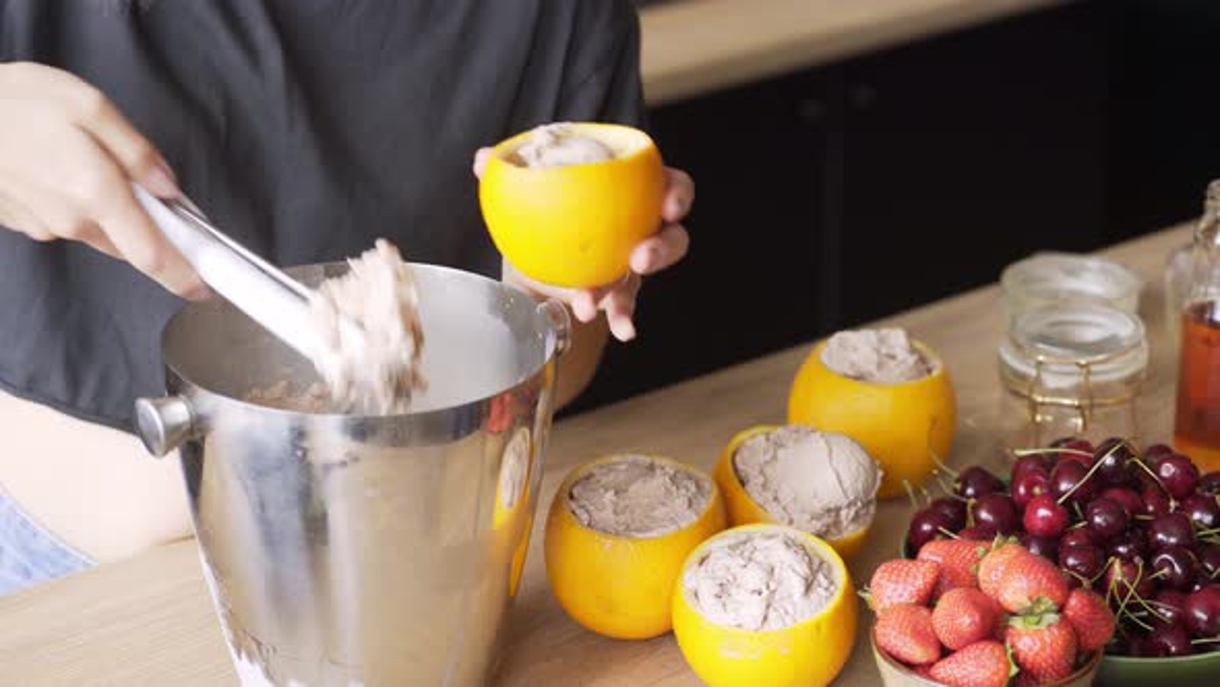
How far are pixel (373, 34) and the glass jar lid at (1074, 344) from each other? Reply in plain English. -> It comes to 45 centimeters.
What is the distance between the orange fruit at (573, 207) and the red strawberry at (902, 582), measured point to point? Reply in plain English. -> 24 centimeters or so.
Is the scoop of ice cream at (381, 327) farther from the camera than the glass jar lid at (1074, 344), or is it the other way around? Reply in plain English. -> The glass jar lid is the farther one.
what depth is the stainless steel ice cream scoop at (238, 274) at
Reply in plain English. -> 115 centimeters from the camera.
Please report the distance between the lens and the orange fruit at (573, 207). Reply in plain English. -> 122 centimeters from the camera.
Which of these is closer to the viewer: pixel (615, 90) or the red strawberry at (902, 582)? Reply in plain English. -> It looks like the red strawberry at (902, 582) is nearer.
